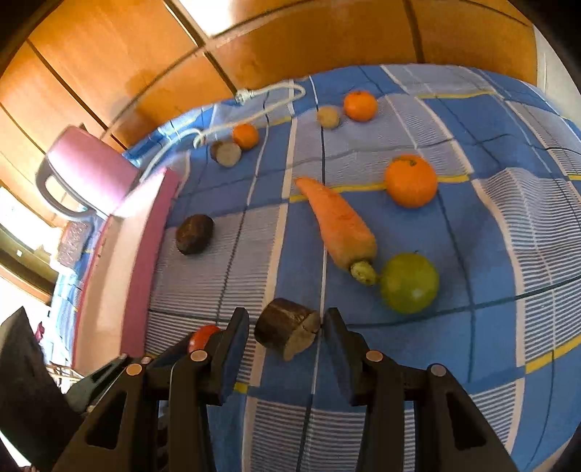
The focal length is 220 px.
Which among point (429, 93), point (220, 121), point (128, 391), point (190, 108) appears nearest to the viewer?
point (128, 391)

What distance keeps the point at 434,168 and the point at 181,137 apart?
18.43 inches

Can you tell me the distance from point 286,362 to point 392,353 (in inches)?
2.47

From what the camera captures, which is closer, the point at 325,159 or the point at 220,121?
the point at 325,159

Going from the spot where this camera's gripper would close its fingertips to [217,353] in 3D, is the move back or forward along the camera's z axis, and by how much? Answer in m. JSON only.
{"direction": "back", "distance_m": 0.051}

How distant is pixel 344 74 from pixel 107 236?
501 mm

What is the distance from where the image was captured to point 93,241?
16.62 inches

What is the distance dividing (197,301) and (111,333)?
0.16 m

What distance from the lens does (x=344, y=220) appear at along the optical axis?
13.2cm

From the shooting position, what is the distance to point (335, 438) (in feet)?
0.29

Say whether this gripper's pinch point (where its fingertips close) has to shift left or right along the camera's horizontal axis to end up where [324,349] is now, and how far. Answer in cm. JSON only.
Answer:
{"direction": "right", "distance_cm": 2.1}

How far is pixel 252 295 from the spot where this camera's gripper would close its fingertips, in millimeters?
39

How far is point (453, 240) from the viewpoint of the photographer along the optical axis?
117 mm

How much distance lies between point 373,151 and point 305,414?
0.21m

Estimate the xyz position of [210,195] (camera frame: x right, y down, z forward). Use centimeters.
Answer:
(-8.9, -6.9, 24.7)

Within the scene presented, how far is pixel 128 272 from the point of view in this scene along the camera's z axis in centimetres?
24.4

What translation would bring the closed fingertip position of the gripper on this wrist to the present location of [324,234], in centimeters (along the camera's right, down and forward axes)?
(2.4, -4.8, 1.3)

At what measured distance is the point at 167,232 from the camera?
247 millimetres

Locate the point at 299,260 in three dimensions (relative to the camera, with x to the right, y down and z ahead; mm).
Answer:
(9, 5, 159)

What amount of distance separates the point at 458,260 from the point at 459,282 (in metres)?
0.02

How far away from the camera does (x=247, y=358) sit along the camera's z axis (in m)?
0.13

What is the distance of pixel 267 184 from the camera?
215mm

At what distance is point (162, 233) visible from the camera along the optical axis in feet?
0.79

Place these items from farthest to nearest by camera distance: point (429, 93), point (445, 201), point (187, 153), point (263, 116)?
point (187, 153), point (263, 116), point (429, 93), point (445, 201)

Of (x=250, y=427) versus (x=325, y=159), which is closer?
(x=250, y=427)

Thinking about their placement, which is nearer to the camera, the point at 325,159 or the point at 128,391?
the point at 128,391

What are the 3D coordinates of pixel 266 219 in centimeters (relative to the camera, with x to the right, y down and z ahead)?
(-1.6, -2.9, 19.1)
